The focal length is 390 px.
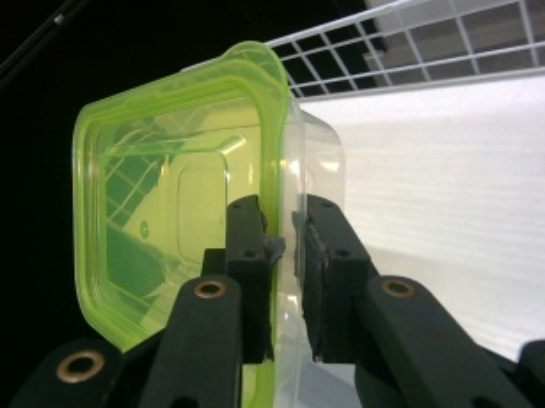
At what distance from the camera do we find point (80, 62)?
40.98 inches

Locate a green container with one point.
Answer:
(173, 224)

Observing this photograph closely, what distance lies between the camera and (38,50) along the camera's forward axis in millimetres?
970

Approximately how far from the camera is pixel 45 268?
1.072 metres

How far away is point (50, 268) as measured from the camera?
108.1 cm

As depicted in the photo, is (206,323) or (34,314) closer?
(206,323)

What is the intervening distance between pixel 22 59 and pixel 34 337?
2.568ft

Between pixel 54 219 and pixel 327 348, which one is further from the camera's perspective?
pixel 54 219

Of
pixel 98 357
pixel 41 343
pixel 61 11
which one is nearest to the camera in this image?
pixel 98 357

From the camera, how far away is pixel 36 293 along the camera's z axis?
106.6 cm

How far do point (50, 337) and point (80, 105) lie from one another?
69.7cm

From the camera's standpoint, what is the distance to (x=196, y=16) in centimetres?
123.3

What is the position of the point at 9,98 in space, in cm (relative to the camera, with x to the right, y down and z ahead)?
(-67.9, -27.3, 94.7)

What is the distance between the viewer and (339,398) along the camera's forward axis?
1.149 feet

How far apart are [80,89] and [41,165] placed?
24.0cm

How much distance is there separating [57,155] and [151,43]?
1.442 ft

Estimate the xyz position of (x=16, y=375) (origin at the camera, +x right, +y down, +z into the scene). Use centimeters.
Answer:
(-74.5, 50.0, 106.6)

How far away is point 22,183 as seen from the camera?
99.9cm
